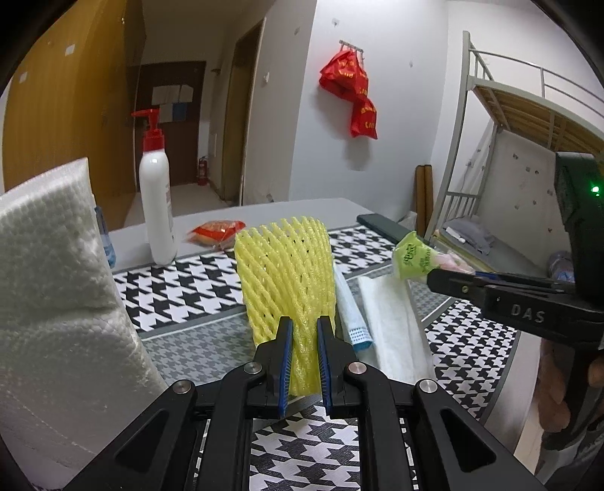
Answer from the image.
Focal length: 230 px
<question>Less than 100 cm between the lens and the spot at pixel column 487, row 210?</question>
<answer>no</answer>
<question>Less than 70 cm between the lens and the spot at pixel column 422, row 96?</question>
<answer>no</answer>
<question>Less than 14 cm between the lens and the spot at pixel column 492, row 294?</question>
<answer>yes</answer>
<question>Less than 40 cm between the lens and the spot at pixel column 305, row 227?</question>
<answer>yes</answer>
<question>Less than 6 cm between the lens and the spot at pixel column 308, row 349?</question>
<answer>no</answer>
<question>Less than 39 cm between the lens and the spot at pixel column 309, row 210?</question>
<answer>no</answer>
